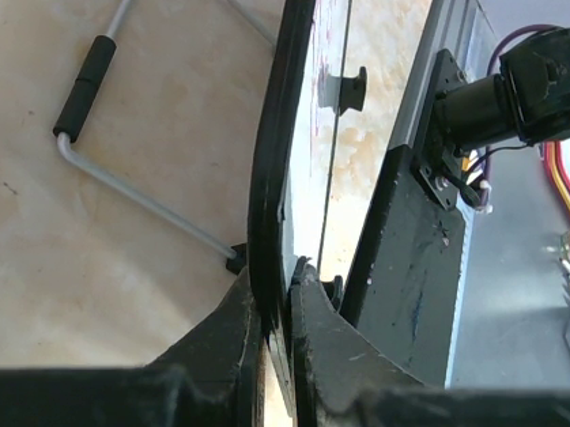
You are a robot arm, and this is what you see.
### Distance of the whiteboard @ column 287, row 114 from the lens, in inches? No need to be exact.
4 in.

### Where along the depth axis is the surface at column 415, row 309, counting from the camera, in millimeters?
406 mm.

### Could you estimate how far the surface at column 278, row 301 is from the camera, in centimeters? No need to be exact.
11 cm.

